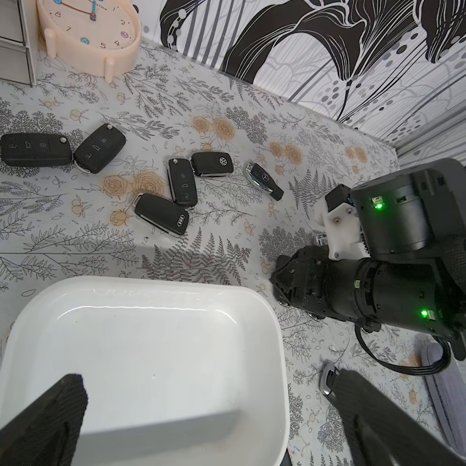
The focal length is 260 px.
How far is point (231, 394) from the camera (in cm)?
30.4
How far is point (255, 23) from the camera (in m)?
0.435
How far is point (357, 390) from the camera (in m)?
0.076
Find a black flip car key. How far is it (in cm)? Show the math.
Pixel: (179, 166)
Endpoints: (178, 158), (186, 208)
Size in pixels = √((186 − 178)² + (208 − 158)²) = 51 px
Actual size ≈ 6.6 cm
Distance = focal length × actual size / size in pixels = 260 × 6.6 / 51 = 33.6 cm
